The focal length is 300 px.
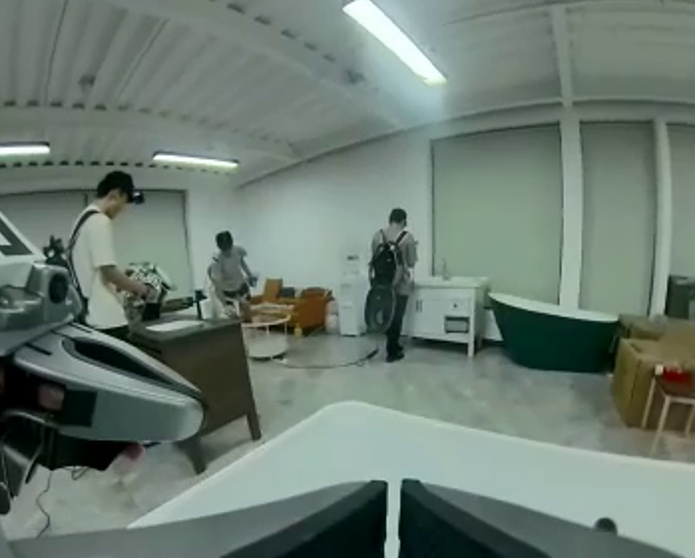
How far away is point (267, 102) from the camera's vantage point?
3.39 meters

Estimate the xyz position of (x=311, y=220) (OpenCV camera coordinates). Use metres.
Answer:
(-0.585, -0.956, 4.988)

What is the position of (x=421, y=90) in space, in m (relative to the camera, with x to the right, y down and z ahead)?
(0.743, -2.122, 3.114)

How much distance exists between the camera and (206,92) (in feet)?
9.84

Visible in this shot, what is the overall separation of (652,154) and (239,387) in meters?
4.24

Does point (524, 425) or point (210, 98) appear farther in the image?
point (210, 98)

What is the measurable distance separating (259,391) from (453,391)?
1699mm

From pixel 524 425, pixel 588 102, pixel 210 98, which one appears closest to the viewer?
pixel 524 425

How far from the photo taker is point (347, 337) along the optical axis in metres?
4.14

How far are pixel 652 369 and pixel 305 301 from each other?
13.567 ft

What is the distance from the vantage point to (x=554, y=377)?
2.17 meters

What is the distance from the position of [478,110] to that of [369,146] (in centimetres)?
161.6

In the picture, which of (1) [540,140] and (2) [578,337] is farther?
(1) [540,140]

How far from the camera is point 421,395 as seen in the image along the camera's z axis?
86.32 inches

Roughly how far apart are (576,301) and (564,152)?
1.62 metres

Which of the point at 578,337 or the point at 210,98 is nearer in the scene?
the point at 578,337

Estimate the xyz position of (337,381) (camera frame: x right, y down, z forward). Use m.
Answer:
(-0.107, 0.930, 2.653)

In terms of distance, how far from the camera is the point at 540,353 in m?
2.36

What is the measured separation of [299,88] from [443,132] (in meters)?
1.74

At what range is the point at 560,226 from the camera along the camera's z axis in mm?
2807

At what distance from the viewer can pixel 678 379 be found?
1008mm

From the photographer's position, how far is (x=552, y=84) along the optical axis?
2.48 meters

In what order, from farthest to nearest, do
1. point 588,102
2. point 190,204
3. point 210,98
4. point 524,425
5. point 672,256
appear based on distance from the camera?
point 190,204
point 210,98
point 588,102
point 672,256
point 524,425
